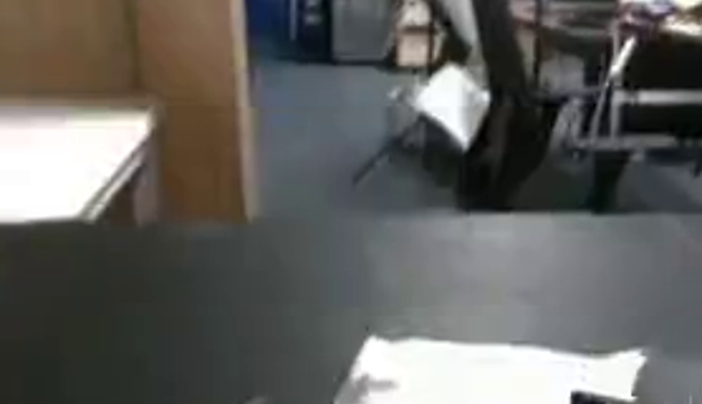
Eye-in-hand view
Checking pixel (306,380) against pixel (215,296), the one with less depth is pixel (306,380).
Of pixel (506,301) and pixel (215,175), the more distant from the viewpoint is pixel (215,175).
Out of pixel (271,150) and pixel (198,385), the one further from the camera is pixel (271,150).
As far as I can tell, pixel (582,225) is 69.6 centimetres from the camera.
